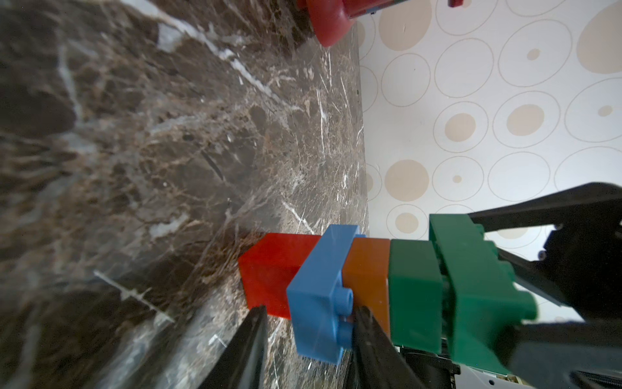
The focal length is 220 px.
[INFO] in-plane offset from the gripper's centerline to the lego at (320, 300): 0.2 inches right and 0.7 inches up.
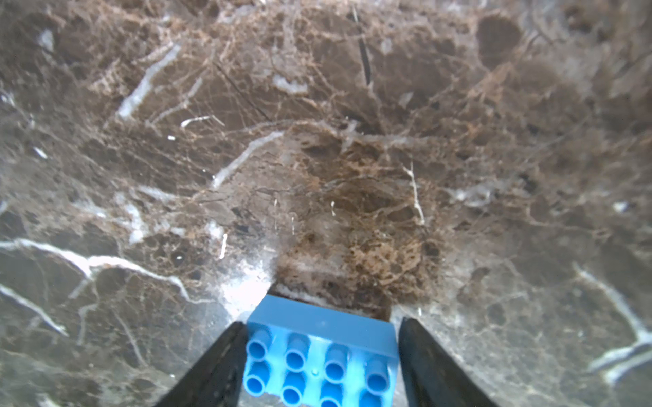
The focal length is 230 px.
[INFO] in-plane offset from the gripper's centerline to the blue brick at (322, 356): 0.1 inches left and 0.2 inches down.
